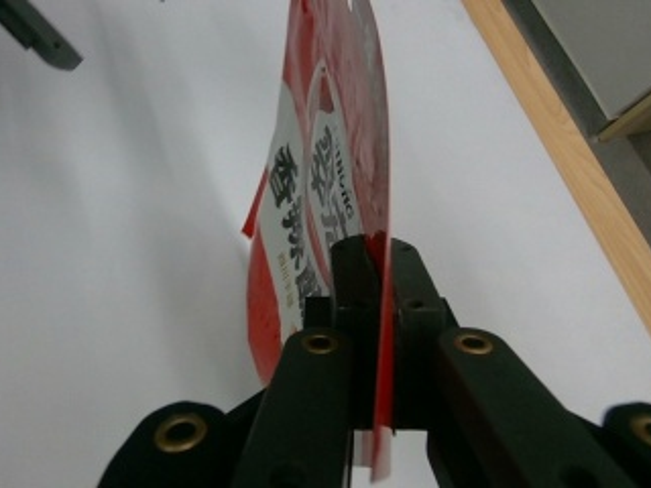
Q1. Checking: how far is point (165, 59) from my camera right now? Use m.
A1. 0.355

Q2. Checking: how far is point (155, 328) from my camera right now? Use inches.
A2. 10.7

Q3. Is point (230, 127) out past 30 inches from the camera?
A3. no

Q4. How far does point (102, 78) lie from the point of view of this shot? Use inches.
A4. 13.1

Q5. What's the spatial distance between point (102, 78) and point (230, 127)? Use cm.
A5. 10.1

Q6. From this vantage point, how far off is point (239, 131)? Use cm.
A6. 34.6

